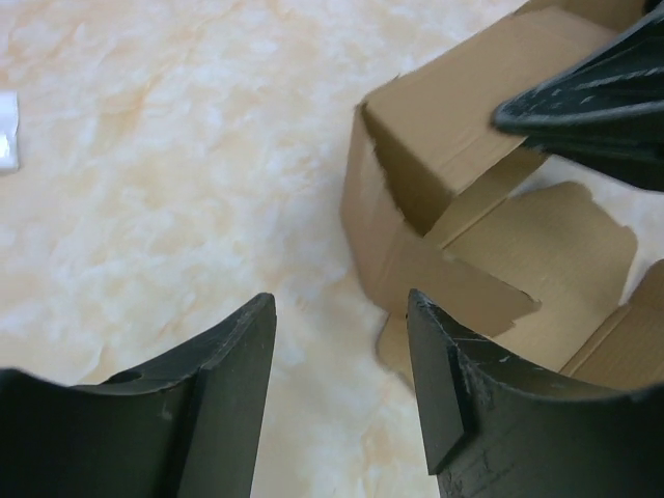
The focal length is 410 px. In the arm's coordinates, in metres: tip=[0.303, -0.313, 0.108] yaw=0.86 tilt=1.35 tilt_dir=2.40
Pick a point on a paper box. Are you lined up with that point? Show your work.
Paper box: pixel (468, 176)
Spot straight below the gripper: (324, 356)
Error right in the picture: about 0.051 m
Error up in the picture: about 0.051 m
Picture right, in the arm's axes = (cos(yaw), sin(yaw)) = (cos(0.86), sin(0.86)) = (0.652, 0.758)
Picture up, in the arm's axes = (-sin(yaw), cos(yaw)) = (-0.758, 0.652)
Move = error right * picture right + error up * picture up = 0.051 * (0.652, 0.758) + 0.051 * (-0.758, 0.652) = (-0.005, 0.072) m
Target = tip + move = (0.303, -0.313) + (-0.005, 0.072) = (0.298, -0.241) m
Length of the move = sqrt((-0.005)^2 + 0.072^2) = 0.072 m
Lined up (within 0.02 m)? 0.072 >= 0.02, so no
